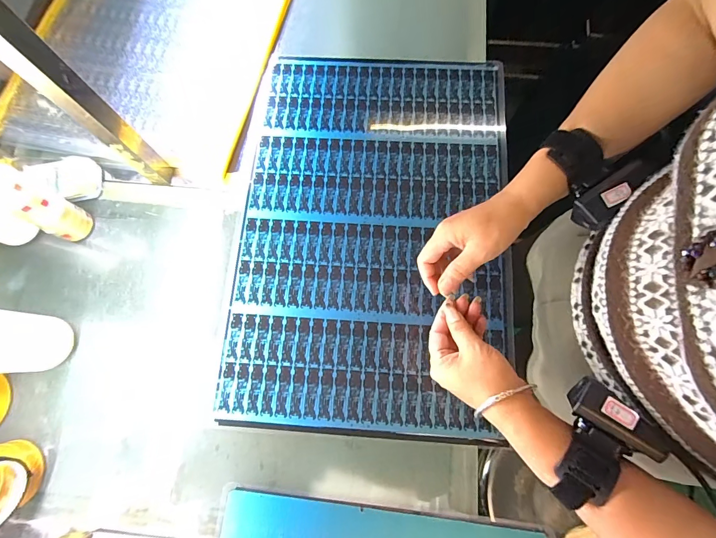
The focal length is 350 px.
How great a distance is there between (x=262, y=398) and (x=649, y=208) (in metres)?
0.470

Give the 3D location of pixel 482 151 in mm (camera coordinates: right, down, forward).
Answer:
(200, -188, 558)

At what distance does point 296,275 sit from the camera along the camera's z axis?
0.511 m

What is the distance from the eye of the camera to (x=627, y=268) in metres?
0.284

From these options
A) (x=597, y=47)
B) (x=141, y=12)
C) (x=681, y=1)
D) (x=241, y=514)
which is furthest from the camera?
(x=597, y=47)

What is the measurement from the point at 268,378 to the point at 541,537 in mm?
387

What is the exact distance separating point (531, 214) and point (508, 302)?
0.627 feet

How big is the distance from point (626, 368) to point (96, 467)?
62.0cm

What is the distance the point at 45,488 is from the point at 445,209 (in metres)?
0.666

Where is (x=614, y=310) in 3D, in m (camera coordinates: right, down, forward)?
(0.215, 0.035, 0.292)

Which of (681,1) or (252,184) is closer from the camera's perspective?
(681,1)

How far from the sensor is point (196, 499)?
446 mm

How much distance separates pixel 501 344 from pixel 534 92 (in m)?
1.230

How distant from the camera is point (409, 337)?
0.488 m

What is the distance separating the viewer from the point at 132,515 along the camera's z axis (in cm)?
44.3

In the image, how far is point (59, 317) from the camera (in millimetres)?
499

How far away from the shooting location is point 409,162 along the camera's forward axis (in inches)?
21.99

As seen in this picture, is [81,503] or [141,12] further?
[141,12]

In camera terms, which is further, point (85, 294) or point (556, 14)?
point (556, 14)

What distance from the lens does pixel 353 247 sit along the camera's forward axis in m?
0.522

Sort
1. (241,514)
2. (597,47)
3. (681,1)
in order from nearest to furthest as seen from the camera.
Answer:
(681,1) → (241,514) → (597,47)

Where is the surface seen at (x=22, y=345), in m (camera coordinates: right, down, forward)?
(-0.427, 0.097, 0.442)

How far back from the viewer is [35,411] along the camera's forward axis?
498mm
